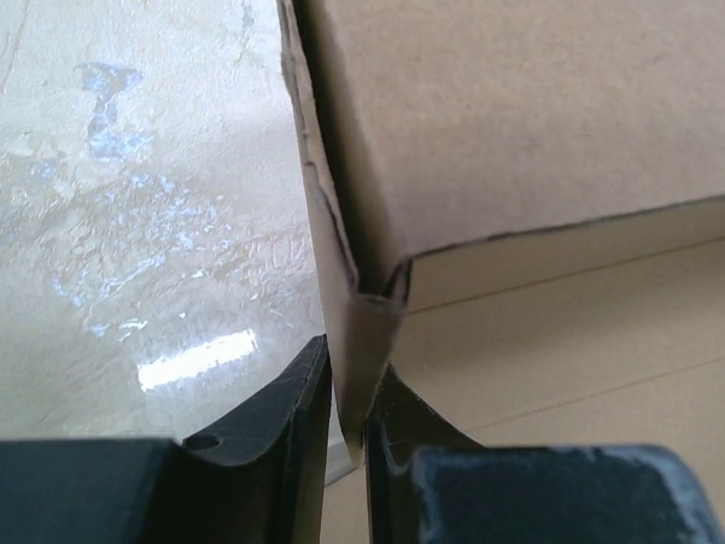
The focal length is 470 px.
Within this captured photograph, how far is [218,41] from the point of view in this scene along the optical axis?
0.848ft

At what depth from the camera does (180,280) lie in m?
0.23

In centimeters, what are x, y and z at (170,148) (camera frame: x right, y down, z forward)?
(-10.0, -6.4, 24.7)

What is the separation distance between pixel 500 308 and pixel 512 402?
0.158ft

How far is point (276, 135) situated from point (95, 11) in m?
0.12

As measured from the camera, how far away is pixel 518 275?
24.7 centimetres

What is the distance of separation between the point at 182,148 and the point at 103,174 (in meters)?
0.04

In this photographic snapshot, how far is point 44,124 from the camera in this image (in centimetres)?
24.6

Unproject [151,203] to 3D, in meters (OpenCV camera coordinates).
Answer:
(-0.108, -0.035, 0.241)

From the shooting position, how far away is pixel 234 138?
0.818 ft

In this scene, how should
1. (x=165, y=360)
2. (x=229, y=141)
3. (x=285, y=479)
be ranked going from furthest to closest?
1. (x=229, y=141)
2. (x=165, y=360)
3. (x=285, y=479)

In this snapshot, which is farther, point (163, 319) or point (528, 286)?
point (528, 286)

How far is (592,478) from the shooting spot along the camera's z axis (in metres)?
0.03

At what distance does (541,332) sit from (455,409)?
0.201 ft

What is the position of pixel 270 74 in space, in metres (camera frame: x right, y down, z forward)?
(-0.050, -0.108, 0.257)

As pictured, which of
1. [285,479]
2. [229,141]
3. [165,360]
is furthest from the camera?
[229,141]

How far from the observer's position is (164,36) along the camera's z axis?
0.26m

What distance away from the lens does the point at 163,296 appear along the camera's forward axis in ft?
0.77

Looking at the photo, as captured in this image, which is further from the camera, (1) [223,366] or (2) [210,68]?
(2) [210,68]

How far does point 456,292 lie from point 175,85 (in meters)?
0.19

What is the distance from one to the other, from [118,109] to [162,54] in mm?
38

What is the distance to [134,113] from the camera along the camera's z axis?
24.9 cm
